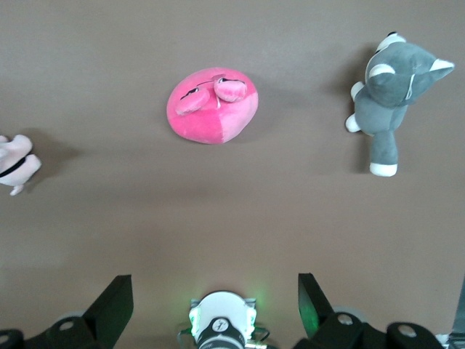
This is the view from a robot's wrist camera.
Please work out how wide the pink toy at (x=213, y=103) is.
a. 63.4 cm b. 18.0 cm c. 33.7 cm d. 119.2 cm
b. 18.0 cm
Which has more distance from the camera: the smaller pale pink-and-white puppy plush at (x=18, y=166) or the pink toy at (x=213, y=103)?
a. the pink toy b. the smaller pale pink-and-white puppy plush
b. the smaller pale pink-and-white puppy plush
